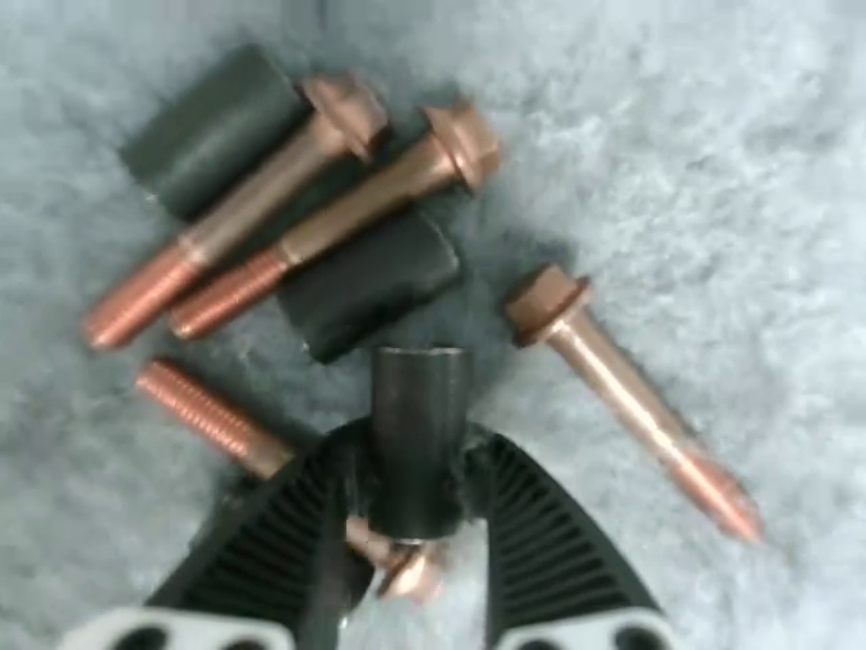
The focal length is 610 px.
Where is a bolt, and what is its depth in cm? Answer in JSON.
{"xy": [545, 308], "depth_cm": 12.3}
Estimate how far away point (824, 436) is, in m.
0.138
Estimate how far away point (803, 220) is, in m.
0.136
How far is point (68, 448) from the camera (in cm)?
13.2
